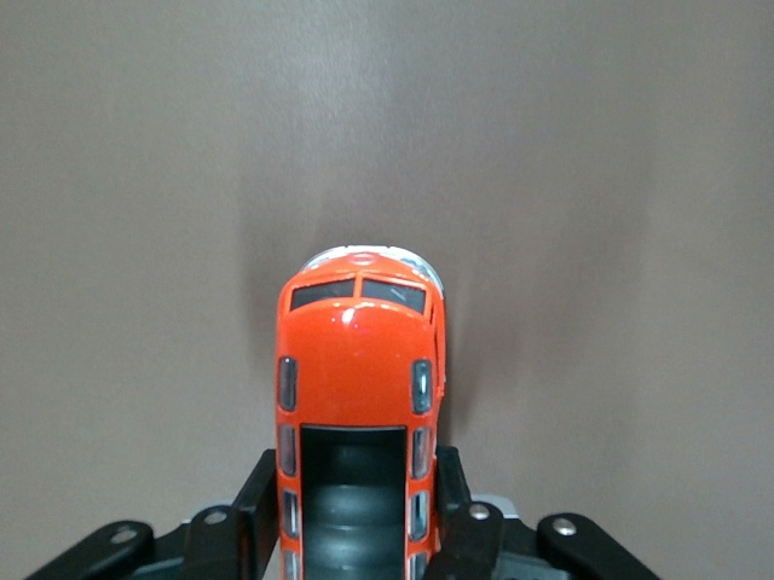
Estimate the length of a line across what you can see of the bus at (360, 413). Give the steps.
True span ~ 4.0 cm
Edges: (276, 413), (438, 413)
Span in the image = 438 - 276 = 162 px
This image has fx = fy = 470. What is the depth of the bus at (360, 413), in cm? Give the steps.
Distance = focal length * true span / span in the image = 470 * 4.0 / 162 = 11.6 cm
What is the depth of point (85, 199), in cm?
15.6
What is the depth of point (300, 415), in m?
0.114
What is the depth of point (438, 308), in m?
0.132
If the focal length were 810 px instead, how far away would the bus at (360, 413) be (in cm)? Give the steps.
Distance = focal length * true span / span in the image = 810 * 4.0 / 162 = 20.0 cm
